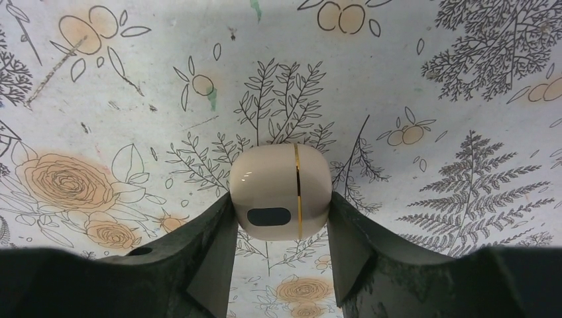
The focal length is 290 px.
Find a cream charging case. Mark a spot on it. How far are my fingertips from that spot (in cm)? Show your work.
Where the fingertips would meet: at (282, 197), depth ≈ 14.9 cm
Cream charging case: at (280, 172), depth ≈ 11.9 cm
Forward = object depth - fingertip depth = 11.9 - 14.9 = -3.0 cm
Right of the fingertips ≈ -0.1 cm
Down from the fingertips ≈ -1.4 cm
Distance = sqrt(forward^2 + right^2 + down^2) = sqrt((-3.0)^2 + (-0.1)^2 + (-1.4)^2) = 3.3 cm
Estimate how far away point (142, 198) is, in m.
0.147
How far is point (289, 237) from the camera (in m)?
0.137
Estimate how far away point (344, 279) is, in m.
0.099
